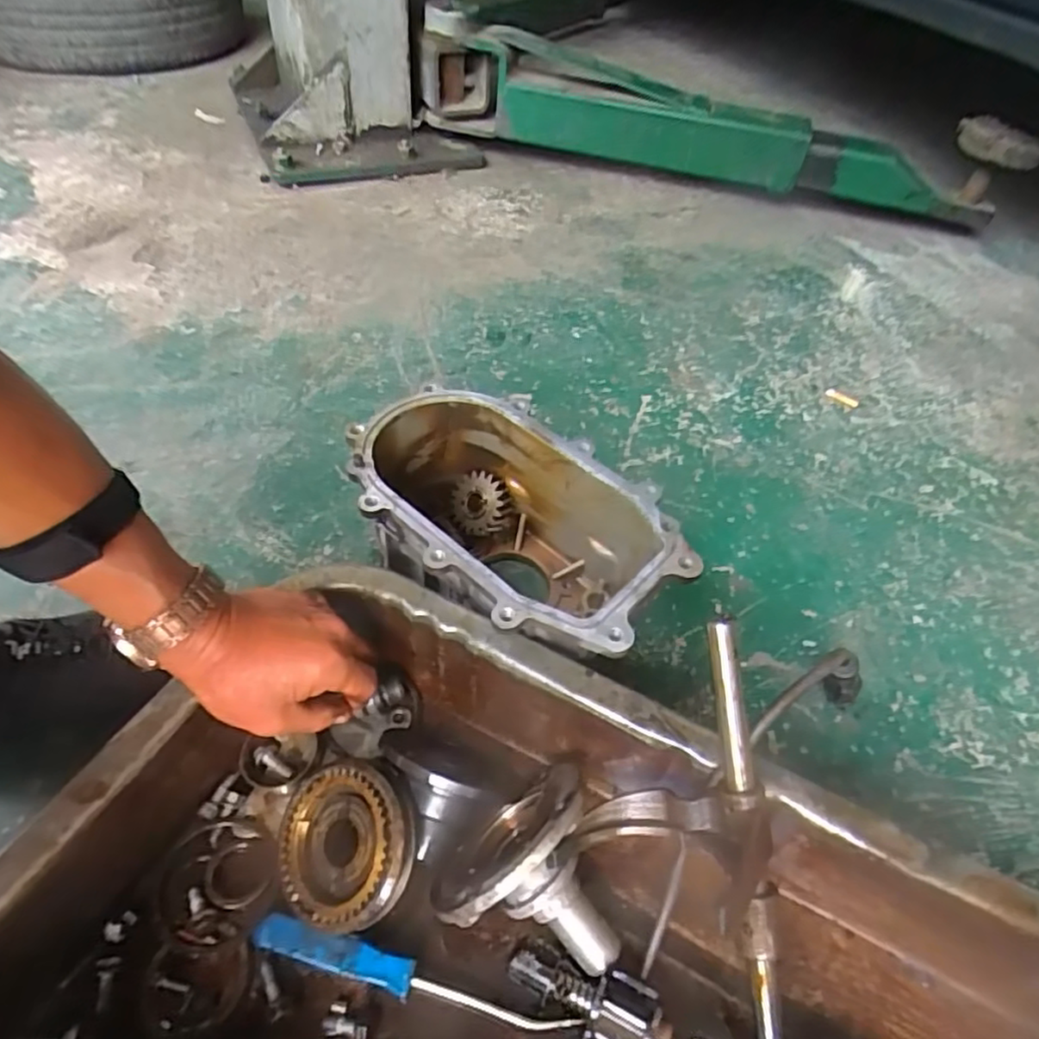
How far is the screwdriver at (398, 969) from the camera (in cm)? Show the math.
Edge pixels: (260, 921), (561, 1030)
Actual span parallel to the image plane ≈ 18.6 cm
Span in pixels = √((561 - 260)² + (1030 - 921)²) = 320 px
Focal length ≈ 650 px
Distance from the camera = focal length × actual span / span in pixels = 650 × 18.6 / 320 = 37.8 cm
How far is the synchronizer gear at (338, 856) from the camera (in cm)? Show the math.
Edge pixels: (347, 759), (347, 933)
Actual span parallel to the image plane ≈ 10.6 cm
Span in pixels = 933 - 759 = 174 px
Distance from the camera = focal length × actual span / span in pixels = 650 × 10.6 / 174 = 39.6 cm
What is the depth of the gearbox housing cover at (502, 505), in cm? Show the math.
Edge pixels: (349, 427), (651, 591)
Actual span parallel to the image plane ≈ 27.6 cm
Span in pixels = √((651 - 349)² + (591 - 427)²) = 344 px
Distance from the camera = focal length × actual span / span in pixels = 650 × 27.6 / 344 = 52.2 cm
